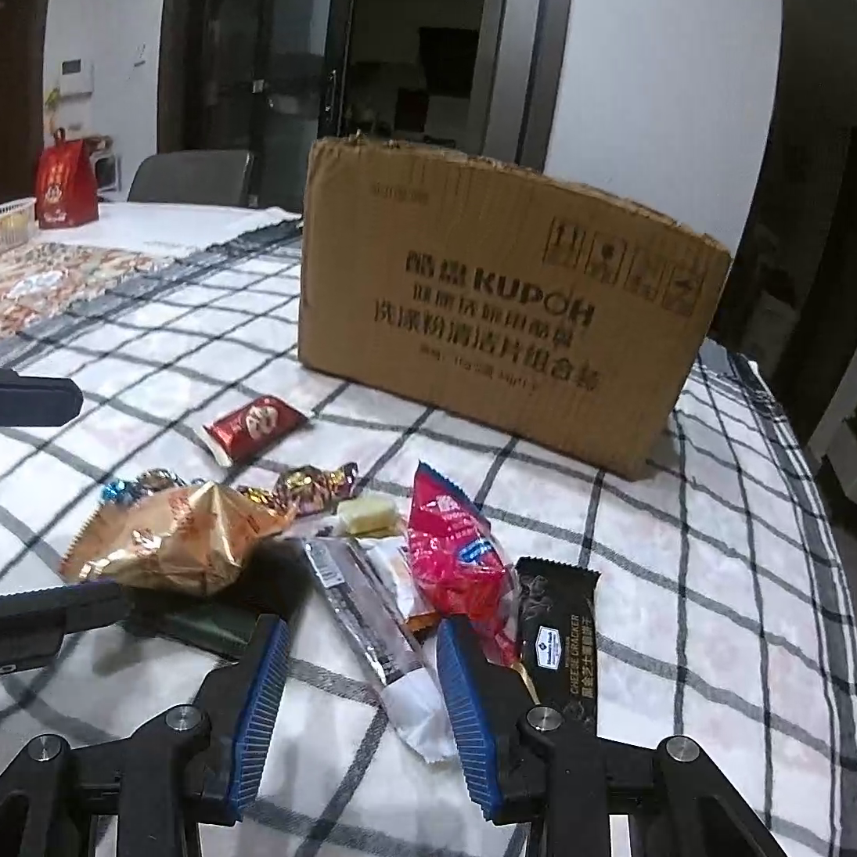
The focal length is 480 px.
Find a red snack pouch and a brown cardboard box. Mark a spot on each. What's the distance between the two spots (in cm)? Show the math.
Red snack pouch: at (462, 574), depth ≈ 17.5 cm
Brown cardboard box: at (531, 305), depth ≈ 22.7 cm
Offset across the image ≈ 13.8 cm
Depth offset = 22.7 - 17.5 = 5.2 cm
Distance = √(offset across the image² + depth offset²) = √(13.8² + 5.2²) = 14.7 cm
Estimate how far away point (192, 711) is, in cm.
7.9
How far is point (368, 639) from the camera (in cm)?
16.5
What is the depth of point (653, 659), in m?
0.180
